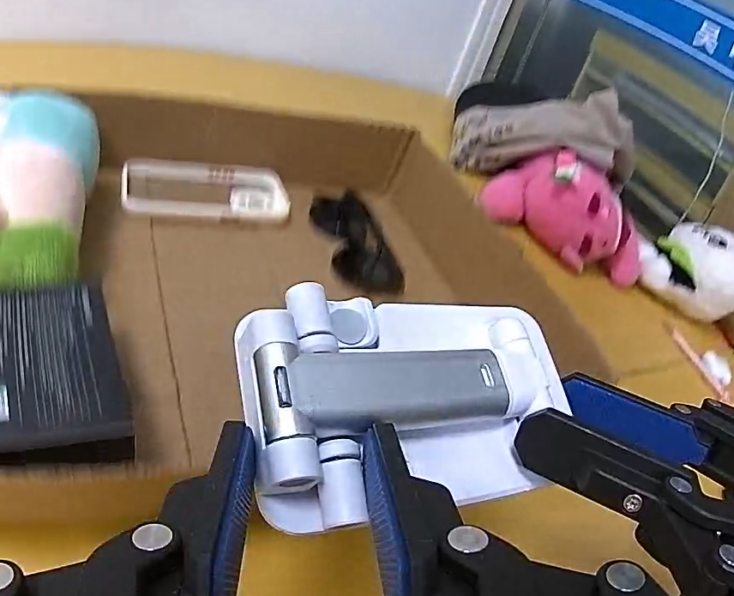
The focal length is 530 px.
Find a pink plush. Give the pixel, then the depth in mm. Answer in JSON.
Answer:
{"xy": [572, 214], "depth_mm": 588}

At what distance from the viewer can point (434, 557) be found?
0.254ft

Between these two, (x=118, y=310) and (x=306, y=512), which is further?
(x=118, y=310)

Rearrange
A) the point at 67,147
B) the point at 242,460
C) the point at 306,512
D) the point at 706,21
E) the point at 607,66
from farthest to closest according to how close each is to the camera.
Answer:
the point at 607,66, the point at 706,21, the point at 67,147, the point at 306,512, the point at 242,460

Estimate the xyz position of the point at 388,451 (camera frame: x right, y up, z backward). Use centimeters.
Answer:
(0.5, -3.3, -11.0)

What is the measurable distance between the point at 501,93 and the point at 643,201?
33.3 centimetres

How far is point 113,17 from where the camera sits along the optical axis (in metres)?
0.739

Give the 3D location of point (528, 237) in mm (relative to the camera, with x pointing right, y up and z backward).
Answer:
(210, 78, -658)

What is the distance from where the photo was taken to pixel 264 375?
0.433 ft

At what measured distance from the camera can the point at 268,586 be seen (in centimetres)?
22.7

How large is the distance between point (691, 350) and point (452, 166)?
1.403 feet

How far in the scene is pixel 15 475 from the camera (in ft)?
0.480

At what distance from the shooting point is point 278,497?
12.8 cm

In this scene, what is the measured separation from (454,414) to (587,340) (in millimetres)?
243

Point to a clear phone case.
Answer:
(203, 193)

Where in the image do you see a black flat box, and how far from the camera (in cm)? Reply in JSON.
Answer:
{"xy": [23, 377], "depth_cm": 20.2}

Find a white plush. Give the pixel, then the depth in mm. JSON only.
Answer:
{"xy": [700, 266], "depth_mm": 620}

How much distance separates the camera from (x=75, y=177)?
0.960 feet

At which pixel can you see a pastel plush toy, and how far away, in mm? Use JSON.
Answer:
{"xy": [23, 189], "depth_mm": 253}

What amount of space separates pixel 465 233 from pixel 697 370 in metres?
0.370

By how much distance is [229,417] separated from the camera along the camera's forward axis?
0.954 ft

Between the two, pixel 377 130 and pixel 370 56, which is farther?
pixel 370 56
